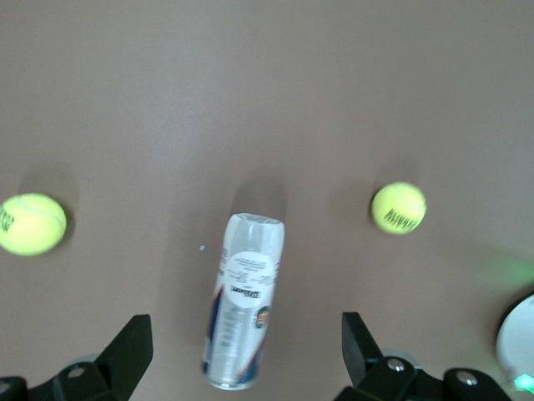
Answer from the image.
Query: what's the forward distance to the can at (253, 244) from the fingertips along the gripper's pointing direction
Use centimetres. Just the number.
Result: 21.9
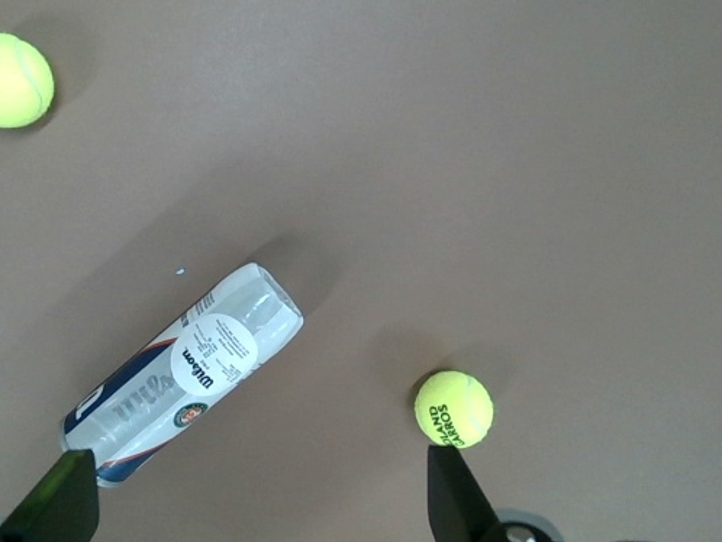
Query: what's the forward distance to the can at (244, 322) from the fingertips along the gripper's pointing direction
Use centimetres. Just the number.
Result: 27.2
